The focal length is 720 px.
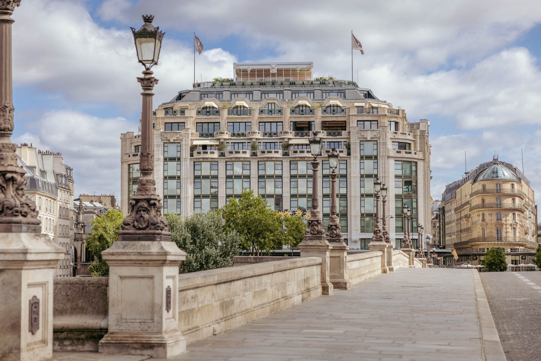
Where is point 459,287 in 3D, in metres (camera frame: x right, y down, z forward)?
(6.67, 3.80, 25.31)

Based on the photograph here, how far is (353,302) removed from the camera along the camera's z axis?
17672 mm

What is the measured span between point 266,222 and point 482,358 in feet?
230

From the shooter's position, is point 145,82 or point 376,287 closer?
point 145,82

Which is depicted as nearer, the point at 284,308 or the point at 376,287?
the point at 284,308

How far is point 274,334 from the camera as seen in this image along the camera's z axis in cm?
1148

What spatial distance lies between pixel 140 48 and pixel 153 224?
2473 millimetres

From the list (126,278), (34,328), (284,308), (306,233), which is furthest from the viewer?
(306,233)

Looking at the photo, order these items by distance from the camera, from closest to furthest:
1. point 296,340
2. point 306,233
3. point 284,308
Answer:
1. point 296,340
2. point 284,308
3. point 306,233

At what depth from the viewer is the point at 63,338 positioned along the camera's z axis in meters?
9.39

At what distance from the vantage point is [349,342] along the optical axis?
10805 millimetres

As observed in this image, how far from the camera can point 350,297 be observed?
62.7 feet

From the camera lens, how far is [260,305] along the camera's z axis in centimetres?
1389

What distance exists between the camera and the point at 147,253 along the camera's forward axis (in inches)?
356

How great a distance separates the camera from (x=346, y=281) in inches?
876

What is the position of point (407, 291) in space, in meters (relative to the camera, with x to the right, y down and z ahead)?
(4.30, 3.47, 22.48)

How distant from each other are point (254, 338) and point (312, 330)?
59.9 inches

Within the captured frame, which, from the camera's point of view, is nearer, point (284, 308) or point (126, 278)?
point (126, 278)

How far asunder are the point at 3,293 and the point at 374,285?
18907 mm

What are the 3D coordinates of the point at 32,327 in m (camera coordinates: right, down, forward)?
(-2.43, 1.50, 7.31)

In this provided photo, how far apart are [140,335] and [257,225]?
7007cm

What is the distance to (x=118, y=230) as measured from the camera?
7631 centimetres

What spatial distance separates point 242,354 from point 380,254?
26084mm
